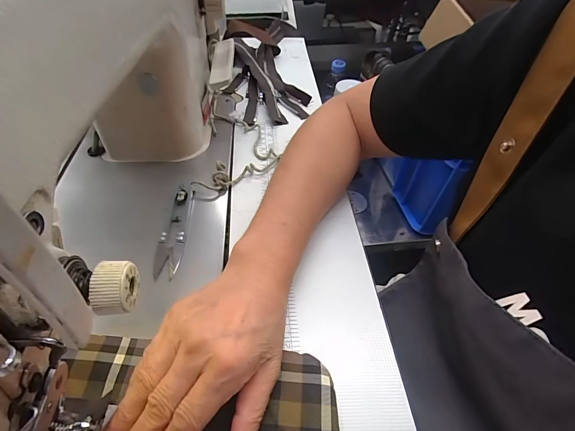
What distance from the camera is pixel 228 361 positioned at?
172 millimetres

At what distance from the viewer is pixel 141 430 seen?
17.3 cm

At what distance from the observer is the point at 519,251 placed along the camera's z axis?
0.705 ft

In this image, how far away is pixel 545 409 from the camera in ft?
0.57

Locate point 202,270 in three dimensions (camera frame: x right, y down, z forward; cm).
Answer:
(-7.3, 4.6, 26.6)

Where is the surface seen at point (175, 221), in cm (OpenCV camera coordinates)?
(-10.6, 0.6, 29.4)

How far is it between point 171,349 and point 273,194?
0.14m

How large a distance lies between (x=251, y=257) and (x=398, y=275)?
340 mm

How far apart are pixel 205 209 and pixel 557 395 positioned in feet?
0.88

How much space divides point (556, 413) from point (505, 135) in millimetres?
160

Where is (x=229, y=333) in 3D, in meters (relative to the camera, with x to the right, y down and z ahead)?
(-0.034, 0.068, 0.183)

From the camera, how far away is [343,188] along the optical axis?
1.033 feet

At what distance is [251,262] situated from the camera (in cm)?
23.1

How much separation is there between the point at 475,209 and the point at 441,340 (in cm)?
11.0

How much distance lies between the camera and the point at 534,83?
0.692 feet

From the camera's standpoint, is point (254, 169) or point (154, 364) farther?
point (254, 169)

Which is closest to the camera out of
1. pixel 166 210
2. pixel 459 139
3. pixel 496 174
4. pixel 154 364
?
pixel 154 364

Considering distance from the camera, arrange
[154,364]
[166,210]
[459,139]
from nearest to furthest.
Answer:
[154,364]
[459,139]
[166,210]

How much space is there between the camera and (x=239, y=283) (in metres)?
0.22

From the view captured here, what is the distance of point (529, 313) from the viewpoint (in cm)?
20.5

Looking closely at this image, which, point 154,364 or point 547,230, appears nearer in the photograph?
point 154,364

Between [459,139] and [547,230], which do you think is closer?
[547,230]

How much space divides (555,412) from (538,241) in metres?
0.09
